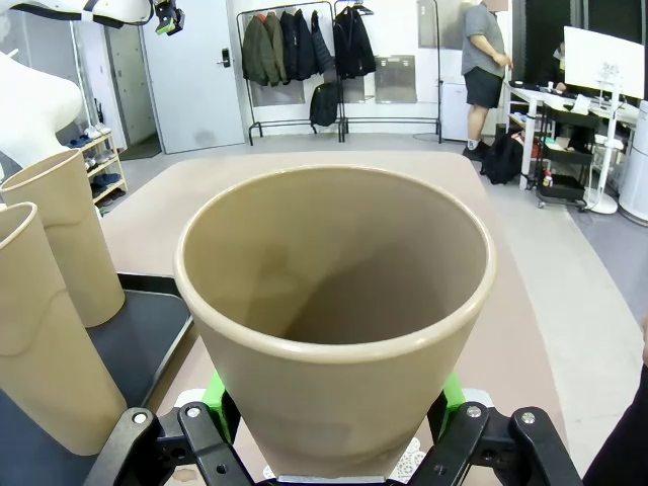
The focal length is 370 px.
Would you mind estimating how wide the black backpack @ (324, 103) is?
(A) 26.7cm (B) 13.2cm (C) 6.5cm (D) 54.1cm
A
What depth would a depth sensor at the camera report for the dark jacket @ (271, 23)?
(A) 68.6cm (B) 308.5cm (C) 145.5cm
B
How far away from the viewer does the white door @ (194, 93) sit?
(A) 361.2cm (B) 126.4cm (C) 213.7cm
A
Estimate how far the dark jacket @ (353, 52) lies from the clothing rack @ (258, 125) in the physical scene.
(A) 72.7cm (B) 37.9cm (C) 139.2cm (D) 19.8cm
C
